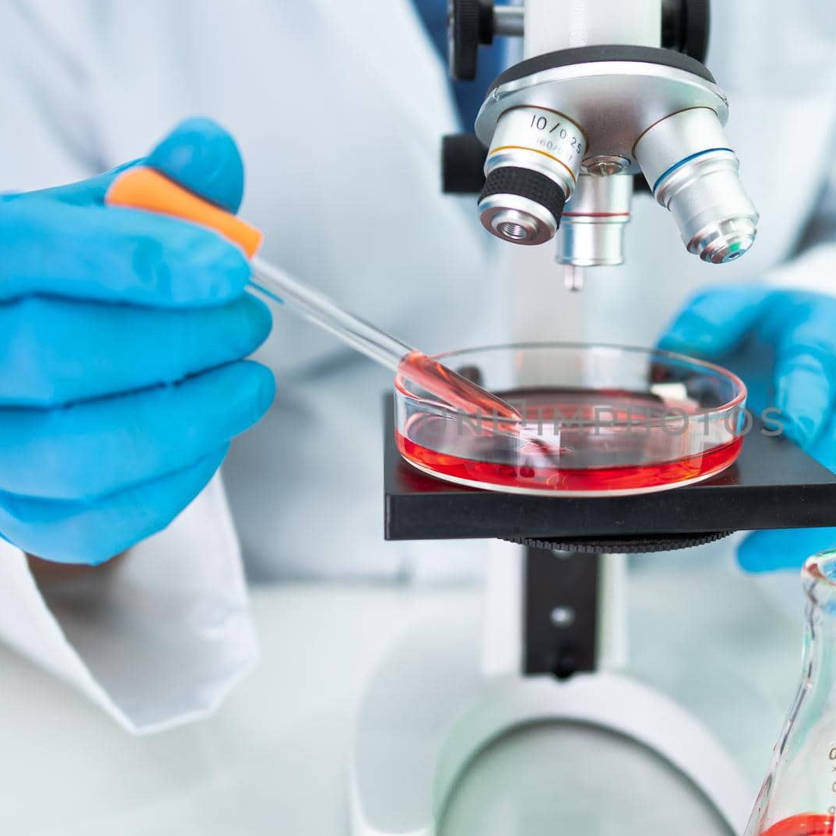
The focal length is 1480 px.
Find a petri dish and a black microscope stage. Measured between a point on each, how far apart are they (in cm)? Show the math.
Petri dish: pixel (578, 420), depth ≈ 38.5 cm
Black microscope stage: pixel (620, 520), depth ≈ 35.4 cm
Gap across the image ≈ 2.6 cm
Depth gap = 38.5 - 35.4 = 3.1 cm
Distance = √(gap across the image² + depth gap²) = √(2.6² + 3.1²) = 4.0 cm
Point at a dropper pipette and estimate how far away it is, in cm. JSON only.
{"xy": [307, 298], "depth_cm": 40.0}
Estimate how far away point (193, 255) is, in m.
0.38
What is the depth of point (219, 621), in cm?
49.6
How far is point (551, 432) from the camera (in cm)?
36.5
